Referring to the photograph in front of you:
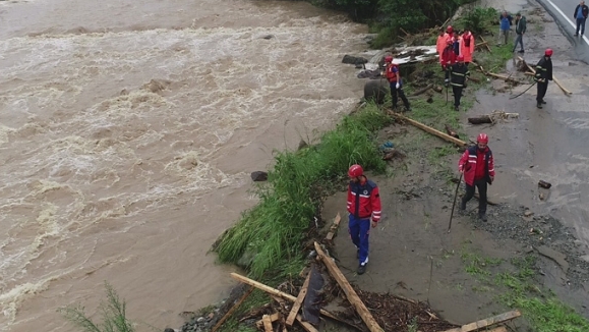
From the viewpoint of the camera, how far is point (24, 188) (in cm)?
1344

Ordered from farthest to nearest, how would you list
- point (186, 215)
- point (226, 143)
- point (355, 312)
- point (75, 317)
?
point (226, 143), point (186, 215), point (75, 317), point (355, 312)

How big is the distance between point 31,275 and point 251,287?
5.18 metres

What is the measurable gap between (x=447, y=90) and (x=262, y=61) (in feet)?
36.2

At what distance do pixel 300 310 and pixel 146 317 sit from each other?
355 cm

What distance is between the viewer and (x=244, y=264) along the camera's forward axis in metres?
9.62

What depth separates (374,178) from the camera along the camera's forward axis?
10.6 metres

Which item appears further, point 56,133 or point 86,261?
point 56,133

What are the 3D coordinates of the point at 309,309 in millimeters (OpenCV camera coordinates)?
(207, 1862, 6917)

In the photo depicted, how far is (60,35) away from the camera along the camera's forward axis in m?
29.4

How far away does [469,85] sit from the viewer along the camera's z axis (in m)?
15.1

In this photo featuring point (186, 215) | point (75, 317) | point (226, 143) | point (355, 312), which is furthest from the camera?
point (226, 143)

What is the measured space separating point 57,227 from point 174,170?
10.8 ft

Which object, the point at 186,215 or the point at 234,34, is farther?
the point at 234,34

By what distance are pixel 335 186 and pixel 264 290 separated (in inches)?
138

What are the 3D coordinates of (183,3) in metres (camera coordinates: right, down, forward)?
(-8.21, -12.08, 38.90)

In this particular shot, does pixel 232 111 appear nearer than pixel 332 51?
Yes

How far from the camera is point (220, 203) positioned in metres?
12.5

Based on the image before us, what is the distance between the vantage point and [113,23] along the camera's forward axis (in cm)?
3220

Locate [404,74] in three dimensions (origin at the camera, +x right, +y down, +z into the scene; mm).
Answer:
(3702, -3063, 17318)

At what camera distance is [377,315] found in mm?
6773

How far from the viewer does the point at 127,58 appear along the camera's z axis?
80.1 feet

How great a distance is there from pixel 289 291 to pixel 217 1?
36024 millimetres
